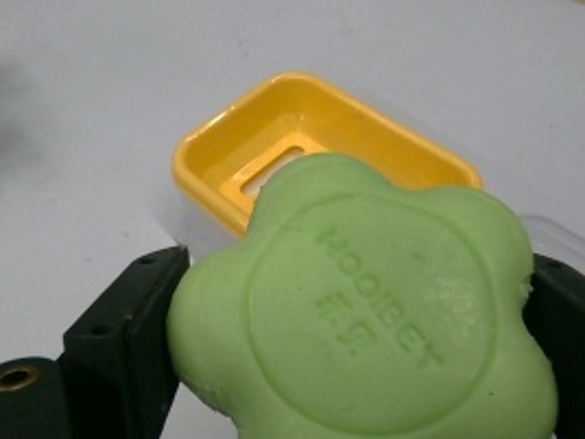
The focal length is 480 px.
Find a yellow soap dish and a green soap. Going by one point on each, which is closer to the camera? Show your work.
Yellow soap dish: at (295, 116), depth ≈ 26.0 cm
Green soap: at (350, 339), depth ≈ 6.8 cm
Comparison: 6.8 < 26.0
Closer: green soap
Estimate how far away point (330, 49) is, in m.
0.317
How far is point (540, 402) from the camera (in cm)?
6.7
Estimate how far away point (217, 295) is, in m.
0.074
